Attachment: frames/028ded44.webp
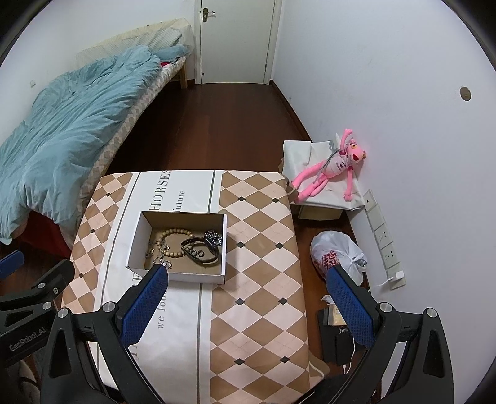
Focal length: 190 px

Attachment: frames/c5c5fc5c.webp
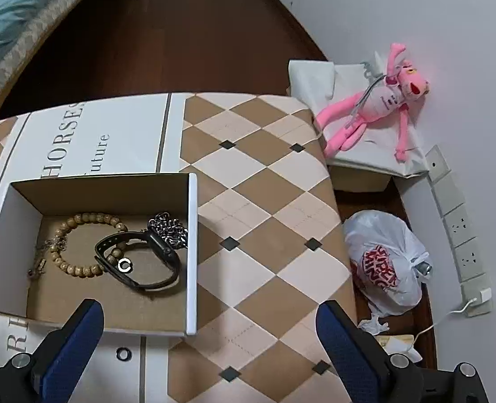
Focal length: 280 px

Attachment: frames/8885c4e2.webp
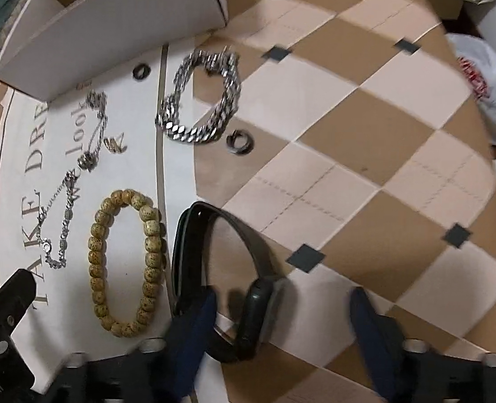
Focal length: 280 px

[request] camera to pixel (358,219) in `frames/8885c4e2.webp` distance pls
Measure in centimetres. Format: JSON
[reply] {"result_cm": 13}
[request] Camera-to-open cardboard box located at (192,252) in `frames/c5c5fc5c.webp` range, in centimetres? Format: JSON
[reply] {"result_cm": 18}
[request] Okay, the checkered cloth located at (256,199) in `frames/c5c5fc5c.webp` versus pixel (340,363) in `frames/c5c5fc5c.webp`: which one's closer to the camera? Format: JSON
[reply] {"result": "pixel (340,363) in `frames/c5c5fc5c.webp`"}
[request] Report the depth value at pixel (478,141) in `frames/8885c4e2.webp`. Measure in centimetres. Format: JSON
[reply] {"result_cm": 12}
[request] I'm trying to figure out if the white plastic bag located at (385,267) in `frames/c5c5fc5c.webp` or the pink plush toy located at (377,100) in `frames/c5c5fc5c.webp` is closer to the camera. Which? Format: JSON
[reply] {"result": "white plastic bag"}
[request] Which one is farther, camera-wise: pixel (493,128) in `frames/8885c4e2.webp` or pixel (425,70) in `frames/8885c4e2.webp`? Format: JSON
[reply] {"result": "pixel (493,128) in `frames/8885c4e2.webp`"}
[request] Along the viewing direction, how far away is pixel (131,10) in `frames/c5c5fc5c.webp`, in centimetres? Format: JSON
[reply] {"result_cm": 139}
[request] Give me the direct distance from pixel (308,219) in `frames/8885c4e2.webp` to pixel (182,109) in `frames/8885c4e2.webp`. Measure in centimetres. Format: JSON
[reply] {"result_cm": 10}
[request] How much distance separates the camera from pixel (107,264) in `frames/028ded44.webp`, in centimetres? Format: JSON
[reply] {"result_cm": 34}
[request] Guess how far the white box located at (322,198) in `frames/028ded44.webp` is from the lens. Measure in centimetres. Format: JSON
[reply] {"result_cm": 80}
